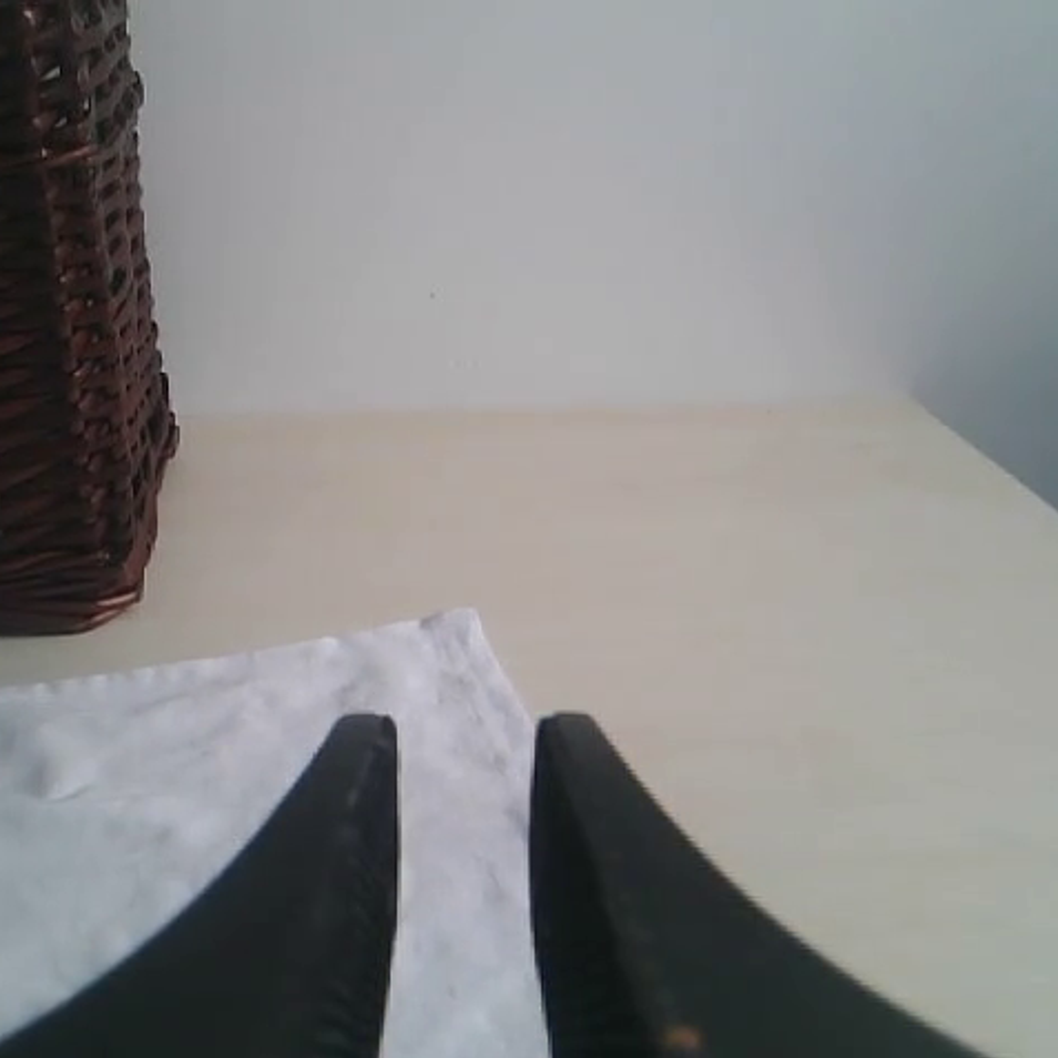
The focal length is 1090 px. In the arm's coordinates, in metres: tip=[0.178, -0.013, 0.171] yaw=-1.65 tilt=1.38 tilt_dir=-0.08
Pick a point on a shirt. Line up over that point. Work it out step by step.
Shirt: at (89, 821)
Where the gripper would land: below the picture
Offset right in the picture ≈ -0.121 m
Offset up in the picture ≈ 0.178 m
Picture right, in the arm's axes = (cos(yaw), sin(yaw)) = (cos(-1.65), sin(-1.65)) = (-0.079, -0.997)
Picture up, in the arm's axes = (-sin(yaw), cos(yaw)) = (0.997, -0.079)
Move = offset right × picture right + offset up × picture up = -0.121 × (-0.079, -0.997) + 0.178 × (0.997, -0.079) = (0.187, 0.107) m
New position = tip + move = (0.178, -0.013) + (0.187, 0.107) = (0.365, 0.094) m
Distance to move = √(0.187² + 0.107²) = 0.215 m
Lined up to begin with (within 0.02 m)? 0.215 ≥ 0.02, so no
